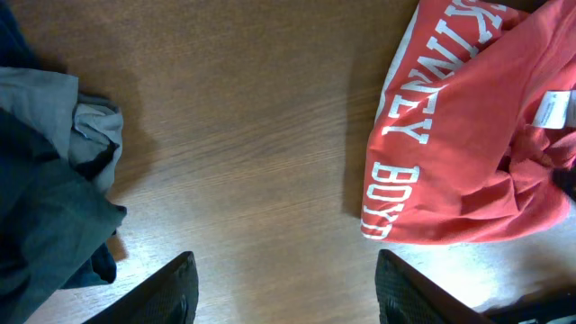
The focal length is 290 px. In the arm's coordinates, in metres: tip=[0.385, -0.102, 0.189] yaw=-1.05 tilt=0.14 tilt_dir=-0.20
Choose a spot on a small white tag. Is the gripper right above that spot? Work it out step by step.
Small white tag: at (551, 115)
Spot straight below the gripper: (269, 126)
Error right in the image ≈ 0.249 m
Error up in the image ≈ 0.018 m
Image right, in the arm's axes = (cos(yaw), sin(yaw)) = (cos(-1.05), sin(-1.05)) = (0.498, -0.867)
Image up, in the arm's axes = (-sin(yaw), cos(yaw)) = (0.867, 0.498)
Move = error right × image right + error up × image up = 0.249 × (0.498, -0.867) + 0.018 × (0.867, 0.498) = (0.140, -0.207) m
Target = tip + move = (0.385, -0.102) + (0.140, -0.207) = (0.525, -0.309) m
Length of the move = √(0.140² + (-0.207)²) = 0.250 m
Lined up (within 0.02 m)? 0.250 ≥ 0.02, so no
